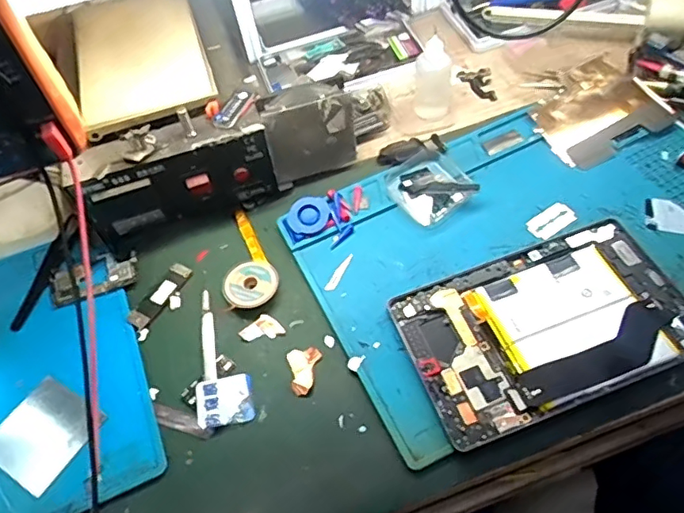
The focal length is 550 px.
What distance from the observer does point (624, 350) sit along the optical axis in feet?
1.27

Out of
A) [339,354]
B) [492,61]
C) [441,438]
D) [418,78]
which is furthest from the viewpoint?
[492,61]

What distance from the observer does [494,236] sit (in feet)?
1.51

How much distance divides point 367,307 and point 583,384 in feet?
0.54

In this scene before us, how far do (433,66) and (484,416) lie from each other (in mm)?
324

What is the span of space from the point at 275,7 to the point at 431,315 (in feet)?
1.55

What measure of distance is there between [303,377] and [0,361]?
248mm

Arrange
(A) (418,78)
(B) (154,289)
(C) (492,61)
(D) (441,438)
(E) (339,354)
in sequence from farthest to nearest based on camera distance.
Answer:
(C) (492,61)
(A) (418,78)
(B) (154,289)
(E) (339,354)
(D) (441,438)

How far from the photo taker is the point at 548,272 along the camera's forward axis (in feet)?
1.43

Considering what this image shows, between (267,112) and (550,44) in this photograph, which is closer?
(267,112)

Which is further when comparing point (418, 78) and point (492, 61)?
point (492, 61)

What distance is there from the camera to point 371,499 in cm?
36.7

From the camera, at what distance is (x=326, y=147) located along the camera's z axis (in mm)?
515

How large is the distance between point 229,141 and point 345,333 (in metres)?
0.18

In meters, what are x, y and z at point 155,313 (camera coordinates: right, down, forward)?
(-0.154, 0.047, 0.458)

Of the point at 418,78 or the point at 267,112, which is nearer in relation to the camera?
the point at 267,112

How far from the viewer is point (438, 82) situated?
538mm

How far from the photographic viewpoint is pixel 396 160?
0.52m

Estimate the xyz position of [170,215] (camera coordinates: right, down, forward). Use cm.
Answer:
(-15.0, -3.6, 48.6)

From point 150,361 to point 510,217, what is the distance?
0.32 meters

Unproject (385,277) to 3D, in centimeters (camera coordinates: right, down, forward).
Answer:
(3.6, 1.8, 45.4)

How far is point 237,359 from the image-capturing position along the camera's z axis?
1.410 ft

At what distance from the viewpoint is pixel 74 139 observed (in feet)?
1.21
